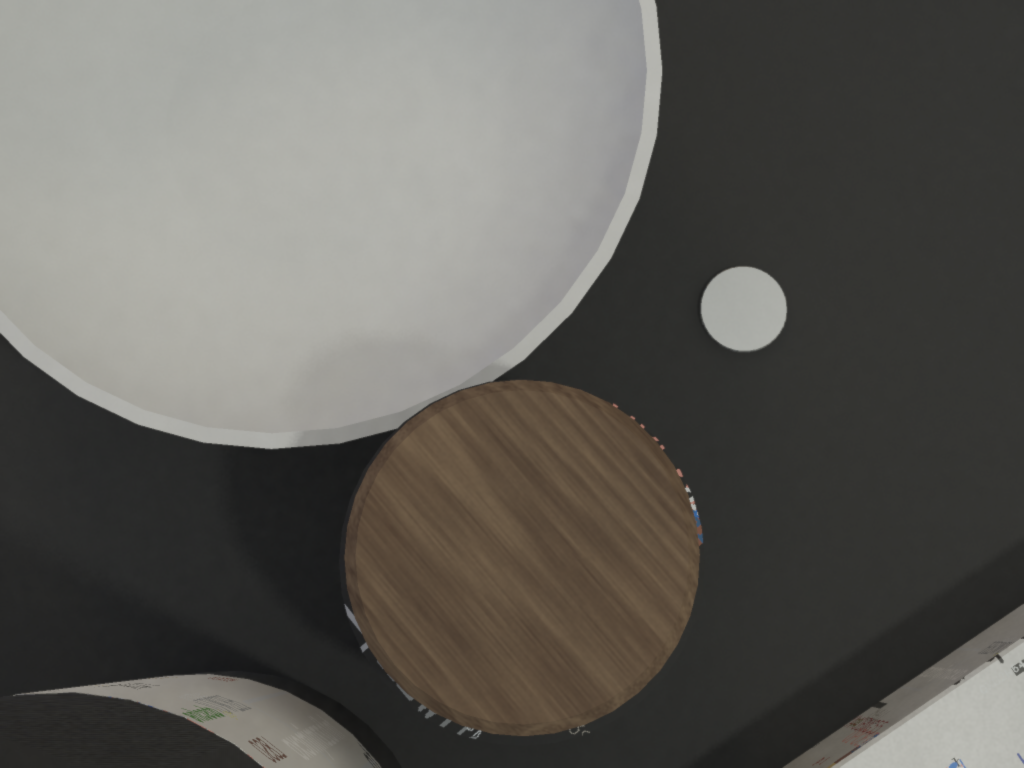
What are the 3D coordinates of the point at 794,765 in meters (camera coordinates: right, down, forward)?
(0.059, 0.080, 0.403)

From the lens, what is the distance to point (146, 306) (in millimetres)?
409

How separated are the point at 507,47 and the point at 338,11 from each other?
0.129 ft

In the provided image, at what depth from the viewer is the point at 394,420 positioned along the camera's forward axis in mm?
372

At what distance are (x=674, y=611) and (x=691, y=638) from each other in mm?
98

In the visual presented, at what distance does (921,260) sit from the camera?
425mm

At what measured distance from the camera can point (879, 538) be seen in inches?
16.43

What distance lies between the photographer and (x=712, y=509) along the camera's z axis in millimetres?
418

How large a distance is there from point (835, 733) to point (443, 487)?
5.18 inches

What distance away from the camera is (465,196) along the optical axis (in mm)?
422

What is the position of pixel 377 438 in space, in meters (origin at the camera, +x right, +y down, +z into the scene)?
(-0.029, 0.012, 0.420)

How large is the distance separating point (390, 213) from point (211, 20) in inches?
2.33

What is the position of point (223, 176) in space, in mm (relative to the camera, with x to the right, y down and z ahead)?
(-63, -46, 424)

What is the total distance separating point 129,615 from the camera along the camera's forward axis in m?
0.416

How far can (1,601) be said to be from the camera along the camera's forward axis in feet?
1.365

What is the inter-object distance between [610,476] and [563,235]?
0.293 ft

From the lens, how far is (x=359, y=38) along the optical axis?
1.404 feet

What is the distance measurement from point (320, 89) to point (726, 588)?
0.462 feet
